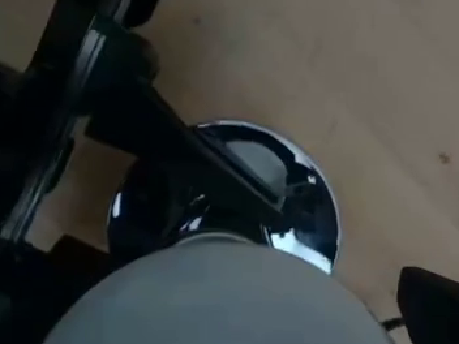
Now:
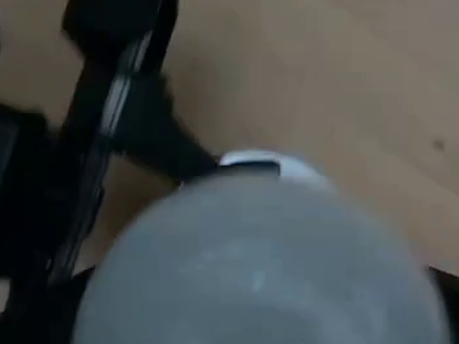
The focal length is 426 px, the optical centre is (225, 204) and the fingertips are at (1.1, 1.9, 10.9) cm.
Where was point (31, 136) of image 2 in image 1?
out of view
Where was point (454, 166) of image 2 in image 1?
[453, 184]
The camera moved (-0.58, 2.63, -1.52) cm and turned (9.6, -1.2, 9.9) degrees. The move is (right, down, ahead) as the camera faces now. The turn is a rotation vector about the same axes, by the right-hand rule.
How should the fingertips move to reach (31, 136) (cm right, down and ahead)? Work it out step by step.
In image 1: out of view, so can't triangulate
Depth ~ 12.8 cm
Right of the camera = (x - centre x) * depth / focal length = (31 - 225) * 12.8 / 426 = -5.8 cm
Down from the camera = (y - centre y) * depth / focal length = (136 - 204) * 12.8 / 426 = -2.0 cm
Offset = (right, down, depth) - fingertips = (-5.8, -2.0, 12.8) - (1.1, 1.9, 10.9) = (-6.9, -3.9, 1.9) cm
Between the fingers? no
